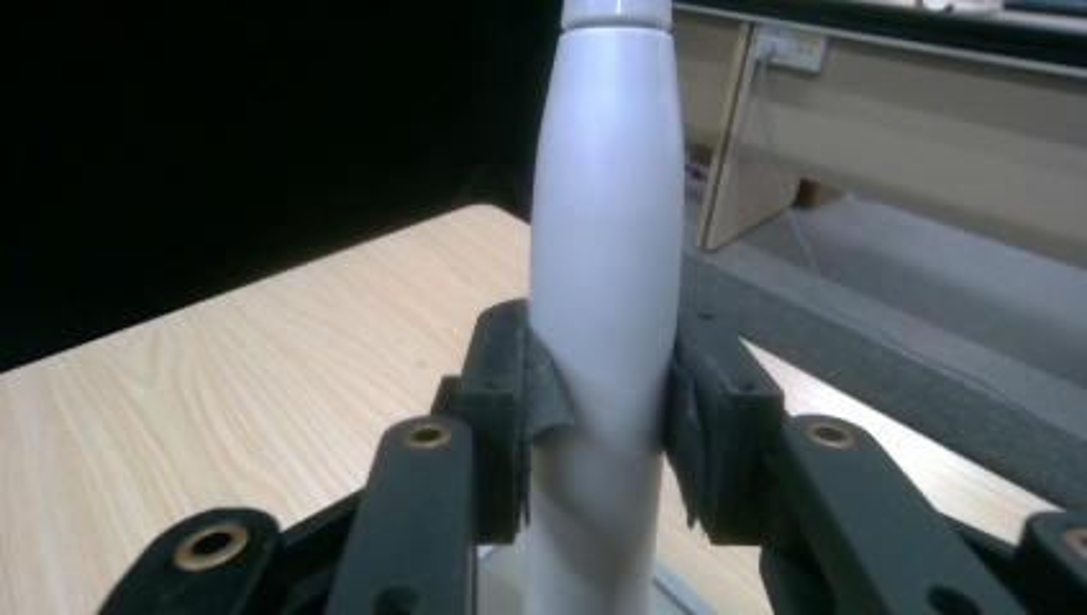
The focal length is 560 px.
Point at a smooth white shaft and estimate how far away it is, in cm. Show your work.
Pixel: (608, 160)
Endpoints: (531, 318), (674, 325)
Apparent size = √((674 - 531)² + (325 - 318)²) = 143 px
Actual size ≈ 2.3 cm
Depth = focal length × actual size / apparent size = 560 × 2.3 / 143 = 9.0 cm
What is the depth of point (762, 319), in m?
1.315
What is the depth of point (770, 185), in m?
1.631
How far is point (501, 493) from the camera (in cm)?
7.4
